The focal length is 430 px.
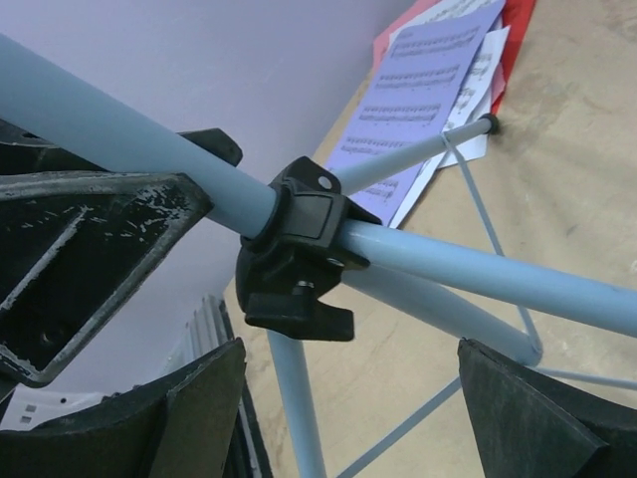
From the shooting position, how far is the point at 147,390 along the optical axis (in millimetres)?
96

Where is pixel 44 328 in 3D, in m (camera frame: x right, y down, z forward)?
(-0.084, 0.028, 0.140)

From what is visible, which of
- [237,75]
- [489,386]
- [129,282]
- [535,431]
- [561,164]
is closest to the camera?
[535,431]

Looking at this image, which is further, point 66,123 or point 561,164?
point 561,164

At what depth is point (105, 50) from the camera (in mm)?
598

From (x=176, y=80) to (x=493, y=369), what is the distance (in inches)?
25.28

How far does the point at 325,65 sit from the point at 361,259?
0.63 metres

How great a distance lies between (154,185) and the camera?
0.12 m

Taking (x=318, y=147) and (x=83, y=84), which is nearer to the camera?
(x=83, y=84)

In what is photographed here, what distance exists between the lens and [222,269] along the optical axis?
0.80m

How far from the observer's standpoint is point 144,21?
599 mm

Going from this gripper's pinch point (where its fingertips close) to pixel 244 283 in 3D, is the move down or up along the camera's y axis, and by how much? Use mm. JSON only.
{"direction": "up", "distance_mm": 23}

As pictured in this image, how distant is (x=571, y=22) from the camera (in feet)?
1.28

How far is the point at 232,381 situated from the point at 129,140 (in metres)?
0.07

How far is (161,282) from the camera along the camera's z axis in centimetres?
77.4

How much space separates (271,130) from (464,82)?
33.6 centimetres

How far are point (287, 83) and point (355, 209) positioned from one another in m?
0.60

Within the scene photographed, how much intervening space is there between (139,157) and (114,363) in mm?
785

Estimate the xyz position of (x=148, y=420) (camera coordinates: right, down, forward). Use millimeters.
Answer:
(-30, 32, 79)

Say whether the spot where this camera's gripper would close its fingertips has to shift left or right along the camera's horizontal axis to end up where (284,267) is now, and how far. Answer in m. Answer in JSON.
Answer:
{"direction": "left", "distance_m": 0.022}

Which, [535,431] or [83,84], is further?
[83,84]

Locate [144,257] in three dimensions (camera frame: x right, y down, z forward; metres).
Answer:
(-0.051, 0.006, 0.133)

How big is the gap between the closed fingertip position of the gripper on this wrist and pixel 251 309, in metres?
0.04

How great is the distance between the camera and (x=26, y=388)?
0.45m

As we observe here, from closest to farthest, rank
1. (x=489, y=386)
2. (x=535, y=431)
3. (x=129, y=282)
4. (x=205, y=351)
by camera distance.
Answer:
(x=535, y=431) → (x=489, y=386) → (x=129, y=282) → (x=205, y=351)

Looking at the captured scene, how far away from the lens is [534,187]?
34.7 cm

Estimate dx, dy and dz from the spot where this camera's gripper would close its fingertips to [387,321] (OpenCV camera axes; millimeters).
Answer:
(57, 43, 275)
